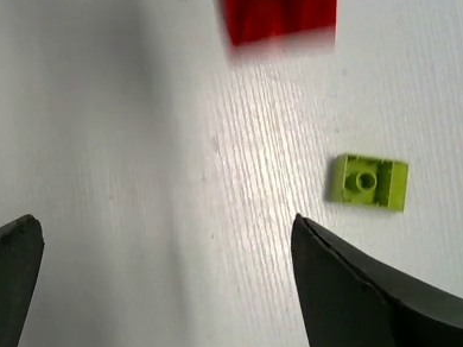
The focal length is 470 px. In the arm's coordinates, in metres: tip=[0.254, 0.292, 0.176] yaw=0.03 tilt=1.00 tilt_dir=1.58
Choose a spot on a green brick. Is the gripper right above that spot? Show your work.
Green brick: at (368, 181)
Going straight down, the gripper lands at: (168, 227)
Offset right in the image ≈ 0.127 m
Offset up in the image ≈ 0.030 m
Image right, in the arm's axes = (cos(yaw), sin(yaw)) = (cos(0.03), sin(0.03)) = (1.000, 0.030)
Image up, in the arm's axes = (-sin(yaw), cos(yaw)) = (-0.030, 1.000)
Move = offset right * image right + offset up * image up = 0.127 * (1.000, 0.030) + 0.030 * (-0.030, 1.000) = (0.126, 0.034) m
Goal = tip + move = (0.254, 0.292) + (0.126, 0.034) = (0.380, 0.326) m
Distance to move = sqrt(0.126^2 + 0.034^2) = 0.131 m
Lined up (within 0.02 m)? 0.131 >= 0.02, so no
